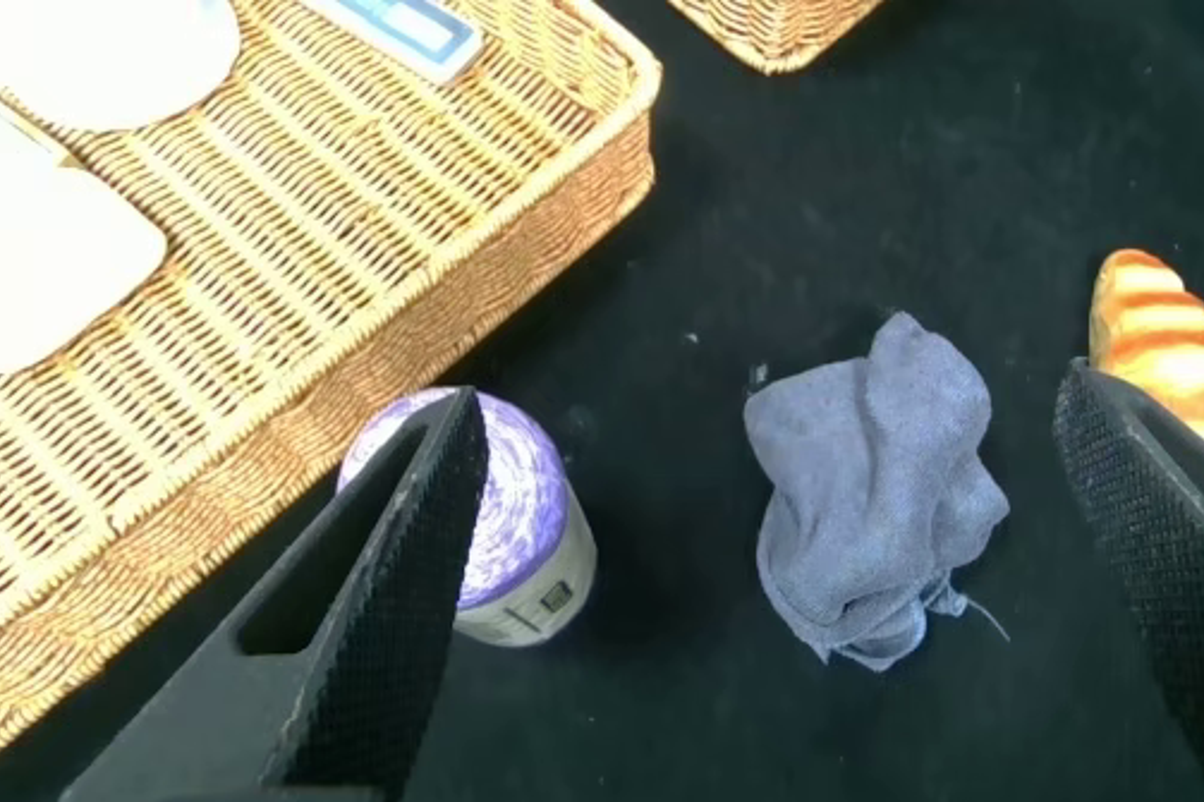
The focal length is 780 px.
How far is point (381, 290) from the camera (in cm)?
34.3
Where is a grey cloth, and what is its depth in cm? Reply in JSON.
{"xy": [879, 518], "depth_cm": 26.8}
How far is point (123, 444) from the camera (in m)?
0.31
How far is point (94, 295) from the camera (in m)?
0.33
